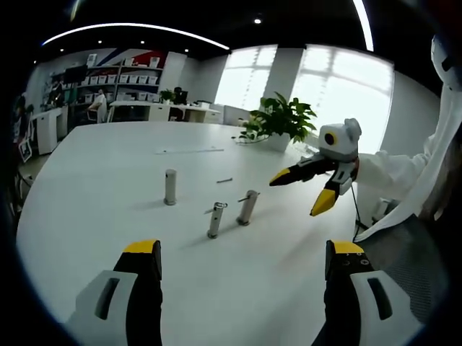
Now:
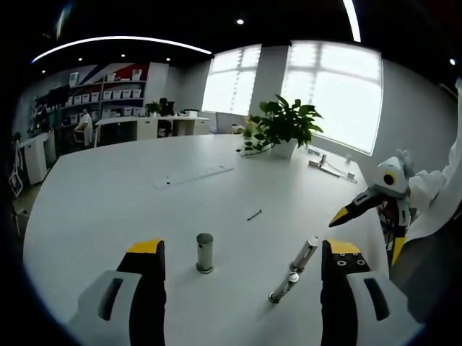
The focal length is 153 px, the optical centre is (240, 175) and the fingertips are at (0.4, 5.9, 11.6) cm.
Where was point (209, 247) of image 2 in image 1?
[173, 180]
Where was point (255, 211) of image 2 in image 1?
[226, 178]
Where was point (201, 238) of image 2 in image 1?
[168, 173]
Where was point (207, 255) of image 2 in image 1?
[171, 190]
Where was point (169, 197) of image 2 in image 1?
[162, 162]
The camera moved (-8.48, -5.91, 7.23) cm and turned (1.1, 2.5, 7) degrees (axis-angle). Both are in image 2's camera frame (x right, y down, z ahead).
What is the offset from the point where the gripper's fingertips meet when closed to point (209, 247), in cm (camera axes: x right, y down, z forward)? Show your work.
Same point in image 1: (173, 180)
Lens distortion: too large to triangulate
Depth by eye ≈ 16.2 cm
Right of the camera ≈ -3.6 cm
Down from the camera ≈ 8.3 cm
From the fingertips = (right, down, depth) - fingertips = (-3.6, 8.3, 16.2) - (0.4, 5.9, 11.6) = (-4.0, 2.4, 4.6) cm
Between the fingers? no
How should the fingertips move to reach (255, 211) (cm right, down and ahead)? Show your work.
Same point in image 1: (226, 178)
Lens distortion: small
Without the rotation = (226, 178) rotated by (-1.1, -2.5, -7) degrees = (220, 183)
Disparity in x = 220 - 255 = -35 px
Pixels from centre = 220 - 240 = -20 px
Depth = (focal length · move right - pixels from centre · move ahead) / disparity = (153 · (-8.48) - (-20) · 7.23) / (-35) = (-1297.44 - (-144.6)) / (-35) = -1152.84 / (-35) = 32.9 cm
Right of the camera = (x - centre x) · depth / focal length = (255 - 240) · 32.9 / 153 = 3.2 cm
Down from the camera = (y - centre y) · depth / focal length = (211 - 175) · 32.9 / 153 = 7.7 cm
From the fingertips = (right, down, depth) - fingertips = (3.2, 7.7, 32.9) - (0.4, 5.9, 11.6) = (2.8, 1.8, 21.3) cm
Between the fingers? no
